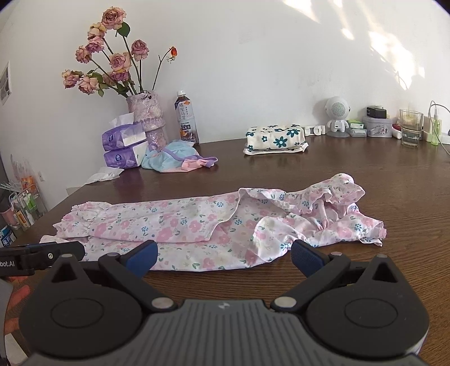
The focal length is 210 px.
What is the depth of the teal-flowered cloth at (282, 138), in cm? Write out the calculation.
Actual size: about 15.1 cm
Edges: (246, 140), (304, 137)
Size in the image = sqrt((304 - 246)^2 + (140 - 137)^2) = 58 px
Distance from the camera = focal length * actual size / size in the image = 210 * 15.1 / 58 = 54.7 cm
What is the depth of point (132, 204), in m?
0.360
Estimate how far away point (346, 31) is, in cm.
48.4
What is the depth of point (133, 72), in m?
0.633
